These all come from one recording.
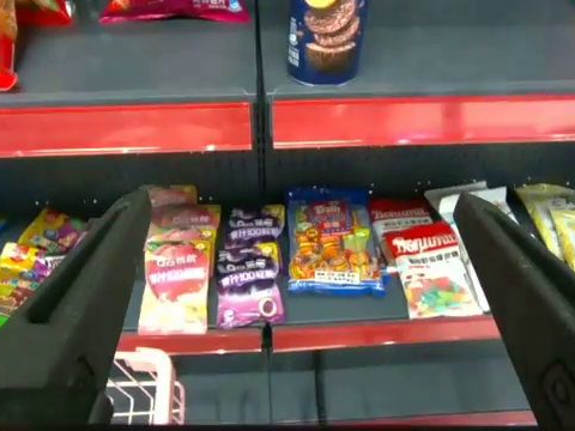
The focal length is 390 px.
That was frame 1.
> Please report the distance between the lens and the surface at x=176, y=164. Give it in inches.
29.7 inches
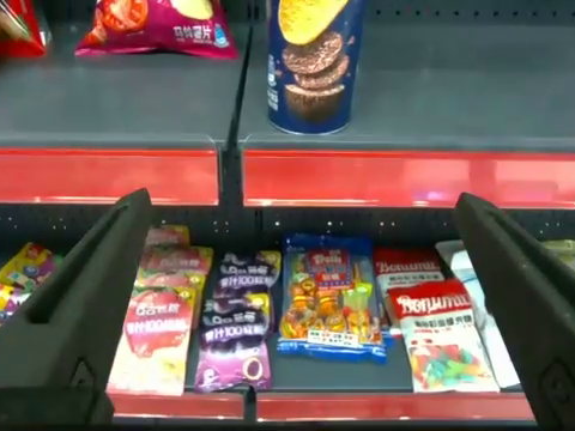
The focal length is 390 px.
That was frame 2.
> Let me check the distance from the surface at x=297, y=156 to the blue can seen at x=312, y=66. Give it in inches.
2.3 inches
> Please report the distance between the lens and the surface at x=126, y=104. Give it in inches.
12.5 inches
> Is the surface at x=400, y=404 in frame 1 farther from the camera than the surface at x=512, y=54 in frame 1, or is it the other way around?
The surface at x=400, y=404 in frame 1
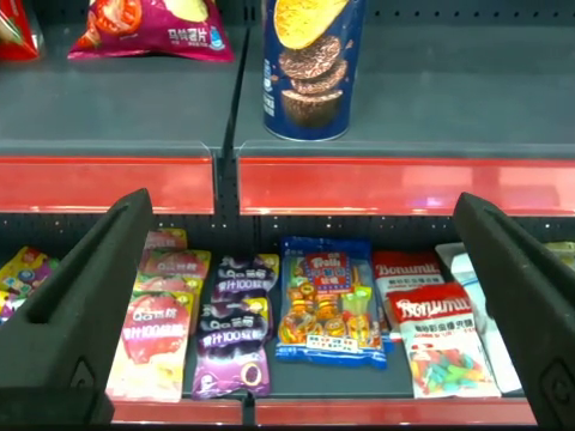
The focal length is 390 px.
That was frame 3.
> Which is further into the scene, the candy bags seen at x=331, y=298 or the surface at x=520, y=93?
The candy bags seen at x=331, y=298
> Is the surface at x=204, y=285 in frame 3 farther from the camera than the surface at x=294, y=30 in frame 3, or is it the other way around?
The surface at x=204, y=285 in frame 3
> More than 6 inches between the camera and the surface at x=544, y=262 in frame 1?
No
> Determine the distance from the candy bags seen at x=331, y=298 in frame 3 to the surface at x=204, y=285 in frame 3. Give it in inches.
8.5 inches
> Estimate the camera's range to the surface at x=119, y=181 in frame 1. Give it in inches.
30.2 inches
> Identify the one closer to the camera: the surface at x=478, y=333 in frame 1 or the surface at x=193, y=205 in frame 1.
The surface at x=478, y=333 in frame 1
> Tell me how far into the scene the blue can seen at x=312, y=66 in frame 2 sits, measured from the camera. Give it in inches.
9.8 inches
